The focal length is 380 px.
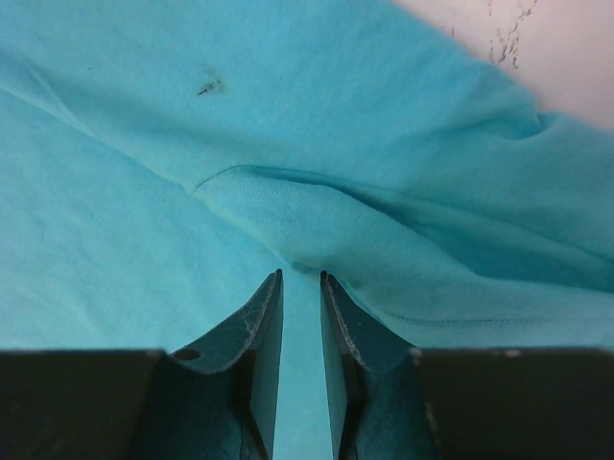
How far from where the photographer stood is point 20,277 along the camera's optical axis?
19.4cm

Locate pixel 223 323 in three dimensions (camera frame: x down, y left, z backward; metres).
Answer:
(0.024, 0.021, -0.095)

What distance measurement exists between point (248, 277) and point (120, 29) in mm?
113

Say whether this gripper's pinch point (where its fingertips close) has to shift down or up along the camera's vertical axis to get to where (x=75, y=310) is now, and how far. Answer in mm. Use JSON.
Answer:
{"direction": "down", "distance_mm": 21}

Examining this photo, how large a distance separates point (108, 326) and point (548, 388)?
0.685 ft

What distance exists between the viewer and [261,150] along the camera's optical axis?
14.7 cm

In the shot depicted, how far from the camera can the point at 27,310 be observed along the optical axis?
0.659ft

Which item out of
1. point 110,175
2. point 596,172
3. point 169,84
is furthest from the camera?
point 110,175

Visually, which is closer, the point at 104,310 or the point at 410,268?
the point at 410,268

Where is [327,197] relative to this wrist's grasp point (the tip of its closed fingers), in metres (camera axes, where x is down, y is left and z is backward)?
(-0.033, -0.010, 0.010)

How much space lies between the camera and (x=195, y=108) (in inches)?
5.84

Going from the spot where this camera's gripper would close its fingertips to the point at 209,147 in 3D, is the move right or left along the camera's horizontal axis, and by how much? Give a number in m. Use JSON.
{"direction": "left", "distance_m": 0.036}

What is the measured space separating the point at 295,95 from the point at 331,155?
2.6 cm

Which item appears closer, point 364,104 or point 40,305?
point 364,104

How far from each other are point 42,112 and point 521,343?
8.58 inches

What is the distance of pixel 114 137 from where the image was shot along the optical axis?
5.95 inches

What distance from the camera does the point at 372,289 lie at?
0.469 ft

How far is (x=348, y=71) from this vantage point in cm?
13.4

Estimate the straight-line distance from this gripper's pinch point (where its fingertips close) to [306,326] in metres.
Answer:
0.036

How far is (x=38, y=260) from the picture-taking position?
0.619 feet

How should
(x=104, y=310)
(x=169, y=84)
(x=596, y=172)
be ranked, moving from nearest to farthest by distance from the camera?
(x=596, y=172)
(x=169, y=84)
(x=104, y=310)

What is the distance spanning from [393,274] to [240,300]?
77mm

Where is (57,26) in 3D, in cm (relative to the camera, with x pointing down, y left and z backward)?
(-8.1, 9.8, -14.7)

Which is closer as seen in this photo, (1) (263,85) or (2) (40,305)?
(1) (263,85)

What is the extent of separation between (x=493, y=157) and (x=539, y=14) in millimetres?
50

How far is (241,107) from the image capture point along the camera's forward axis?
0.146 m

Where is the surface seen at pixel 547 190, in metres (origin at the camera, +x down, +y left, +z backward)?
(-0.014, -0.083, -0.127)
